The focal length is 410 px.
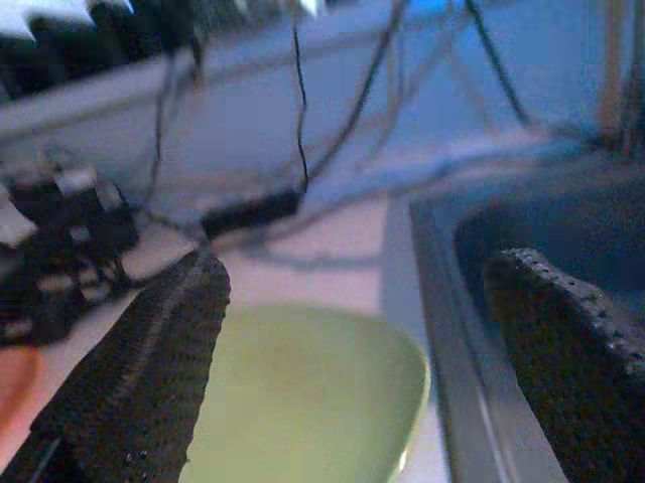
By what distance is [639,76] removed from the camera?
417 mm

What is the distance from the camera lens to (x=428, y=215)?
450 millimetres

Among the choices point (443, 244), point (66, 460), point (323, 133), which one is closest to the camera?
point (66, 460)

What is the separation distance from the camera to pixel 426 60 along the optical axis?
470 millimetres

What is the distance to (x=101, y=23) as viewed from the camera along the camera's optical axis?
22.90 inches

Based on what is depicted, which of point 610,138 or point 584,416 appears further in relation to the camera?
point 610,138

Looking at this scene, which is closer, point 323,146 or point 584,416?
point 584,416

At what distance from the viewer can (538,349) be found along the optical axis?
78 mm

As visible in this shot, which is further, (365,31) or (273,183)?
(273,183)

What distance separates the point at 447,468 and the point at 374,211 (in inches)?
13.66

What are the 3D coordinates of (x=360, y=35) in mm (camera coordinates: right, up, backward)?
(42, 242, -466)

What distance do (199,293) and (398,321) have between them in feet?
0.737

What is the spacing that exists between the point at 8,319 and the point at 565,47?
0.643 metres

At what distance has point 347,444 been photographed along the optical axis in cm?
19.6

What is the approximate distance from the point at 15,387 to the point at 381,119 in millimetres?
458

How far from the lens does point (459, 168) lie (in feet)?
1.738

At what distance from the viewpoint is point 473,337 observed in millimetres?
256

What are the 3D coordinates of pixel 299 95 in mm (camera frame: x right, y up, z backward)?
(-30, 188, -509)

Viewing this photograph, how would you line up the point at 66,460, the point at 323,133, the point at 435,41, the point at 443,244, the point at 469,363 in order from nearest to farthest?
the point at 66,460 < the point at 469,363 < the point at 443,244 < the point at 435,41 < the point at 323,133

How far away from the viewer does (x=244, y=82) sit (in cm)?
51.3

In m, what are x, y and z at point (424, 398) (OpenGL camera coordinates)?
(0.048, -0.074, -0.194)

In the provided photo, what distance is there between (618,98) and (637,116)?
5.5 centimetres

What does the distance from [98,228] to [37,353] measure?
24.2cm
